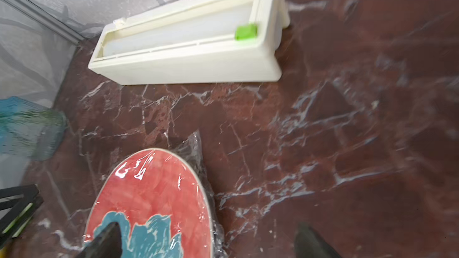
How should I move, left or right, to get my gripper in line with the plate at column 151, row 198?
[A] left
[B] right
A

how far ahead of the gripper tips is the plate along its axis
[A] 0.15 m
[B] 0.27 m
A

